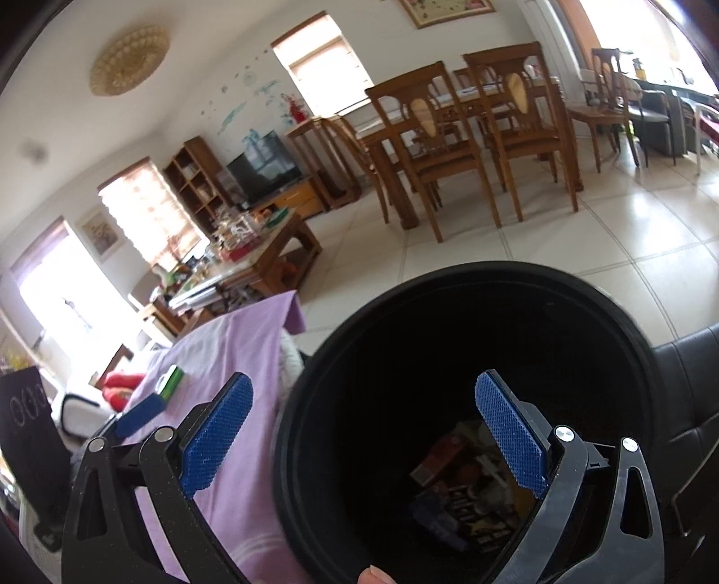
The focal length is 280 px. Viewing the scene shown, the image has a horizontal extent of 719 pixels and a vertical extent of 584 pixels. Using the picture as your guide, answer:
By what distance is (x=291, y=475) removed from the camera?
18.3 centimetres

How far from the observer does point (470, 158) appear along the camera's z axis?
4.600 ft

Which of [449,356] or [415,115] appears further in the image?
[415,115]

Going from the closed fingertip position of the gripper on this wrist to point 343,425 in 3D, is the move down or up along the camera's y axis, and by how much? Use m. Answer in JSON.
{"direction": "down", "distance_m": 0.086}

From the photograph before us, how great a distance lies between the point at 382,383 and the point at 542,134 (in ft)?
5.827

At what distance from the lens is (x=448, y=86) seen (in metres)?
1.050

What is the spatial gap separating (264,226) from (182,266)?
1919 millimetres

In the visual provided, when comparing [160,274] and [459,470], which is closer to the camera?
[459,470]

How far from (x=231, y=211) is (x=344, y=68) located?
2.712 meters

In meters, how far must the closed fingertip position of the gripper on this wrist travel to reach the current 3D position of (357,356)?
0.137

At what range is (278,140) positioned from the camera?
309.7 cm

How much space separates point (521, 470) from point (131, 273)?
175.15 inches

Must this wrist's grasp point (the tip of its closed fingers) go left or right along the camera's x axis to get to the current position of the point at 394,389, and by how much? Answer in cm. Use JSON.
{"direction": "right", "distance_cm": 3.8}

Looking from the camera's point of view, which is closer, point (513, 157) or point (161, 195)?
point (513, 157)

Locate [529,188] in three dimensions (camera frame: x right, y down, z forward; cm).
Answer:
(133.6, -90.0, 176.5)

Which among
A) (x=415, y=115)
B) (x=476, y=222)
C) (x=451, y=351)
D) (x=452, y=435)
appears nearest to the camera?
(x=451, y=351)

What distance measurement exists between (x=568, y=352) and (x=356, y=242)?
7.328ft

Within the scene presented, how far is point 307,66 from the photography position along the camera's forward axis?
261.8 centimetres

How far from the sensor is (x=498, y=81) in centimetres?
99.7

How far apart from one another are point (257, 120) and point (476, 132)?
116.91 inches

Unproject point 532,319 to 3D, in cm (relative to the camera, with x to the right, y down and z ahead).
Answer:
(17.0, 1.7, 23.7)

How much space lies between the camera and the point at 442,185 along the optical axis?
244.2cm

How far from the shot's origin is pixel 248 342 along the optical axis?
0.356 m

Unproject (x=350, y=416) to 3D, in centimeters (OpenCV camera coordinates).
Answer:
(-1.0, 11.6, 26.5)

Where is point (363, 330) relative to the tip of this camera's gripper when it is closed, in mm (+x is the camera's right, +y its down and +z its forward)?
(2, -10, 133)

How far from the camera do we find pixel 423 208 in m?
2.245

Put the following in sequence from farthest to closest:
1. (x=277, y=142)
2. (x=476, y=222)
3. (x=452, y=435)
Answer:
(x=277, y=142) → (x=476, y=222) → (x=452, y=435)
